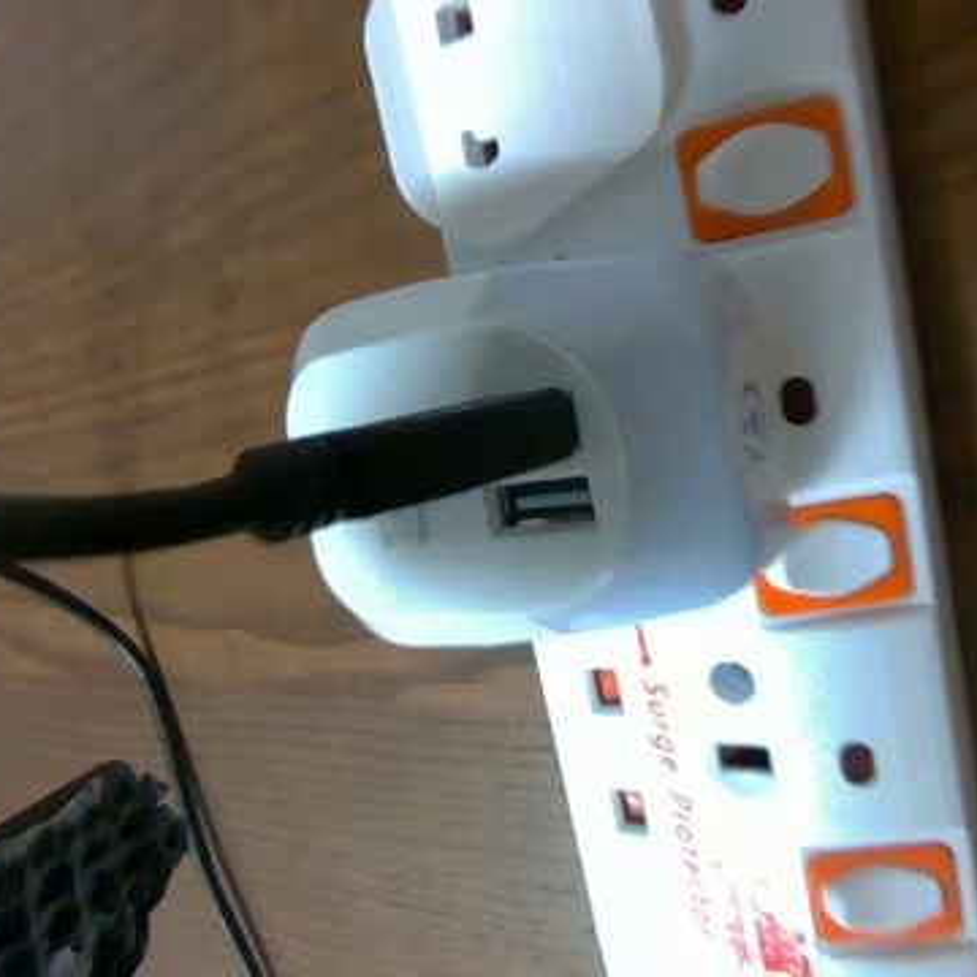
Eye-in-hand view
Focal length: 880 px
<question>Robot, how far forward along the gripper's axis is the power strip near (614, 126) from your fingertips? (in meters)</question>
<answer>0.06m ahead.</answer>
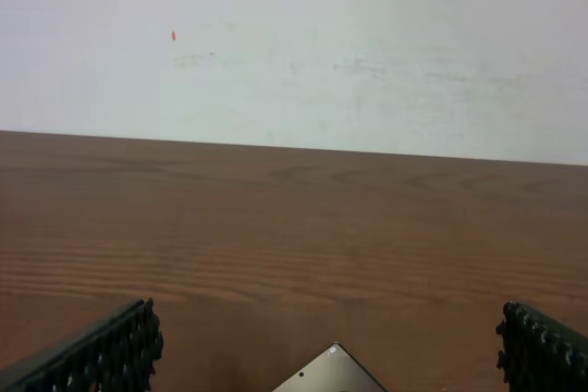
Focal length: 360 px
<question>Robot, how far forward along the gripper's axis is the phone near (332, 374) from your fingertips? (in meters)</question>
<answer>0.10m ahead.</answer>
